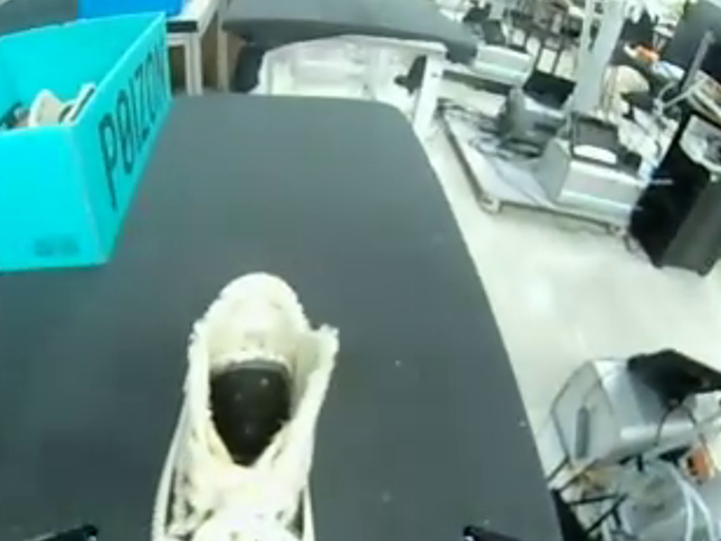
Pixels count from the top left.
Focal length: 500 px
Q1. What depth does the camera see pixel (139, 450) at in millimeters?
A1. 306

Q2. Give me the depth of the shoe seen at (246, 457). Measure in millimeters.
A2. 256

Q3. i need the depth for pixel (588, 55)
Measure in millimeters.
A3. 2074

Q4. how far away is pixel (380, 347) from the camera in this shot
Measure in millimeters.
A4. 422

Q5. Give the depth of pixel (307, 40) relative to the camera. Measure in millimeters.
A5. 1253

